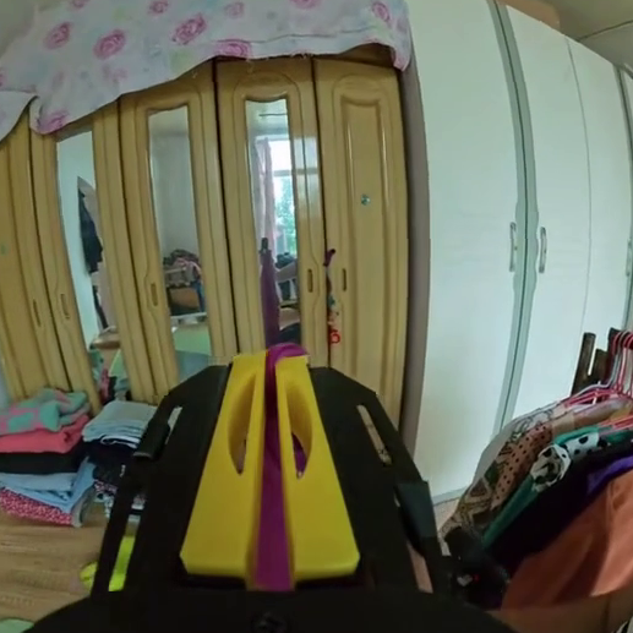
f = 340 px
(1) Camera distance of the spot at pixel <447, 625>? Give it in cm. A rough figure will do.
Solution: It's roughly 4 centimeters from the lens.
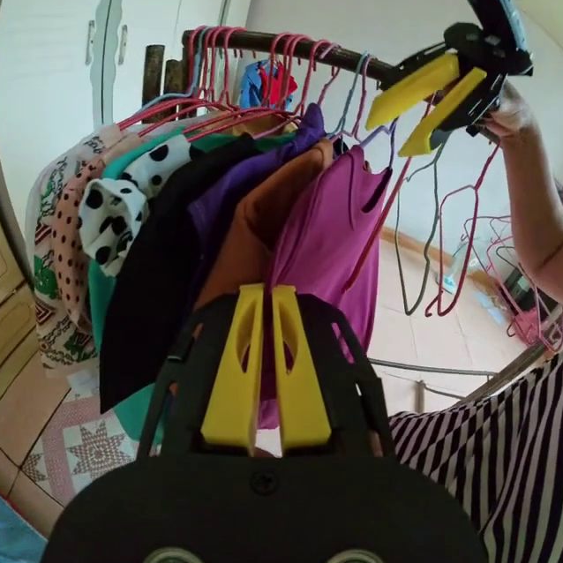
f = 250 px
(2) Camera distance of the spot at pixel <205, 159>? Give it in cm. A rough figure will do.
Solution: It's roughly 23 centimeters from the lens.
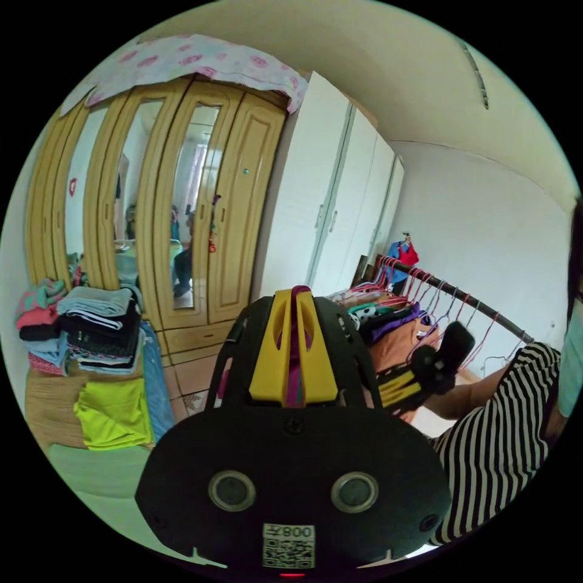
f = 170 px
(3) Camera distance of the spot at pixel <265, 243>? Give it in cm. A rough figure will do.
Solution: It's roughly 124 centimeters from the lens.
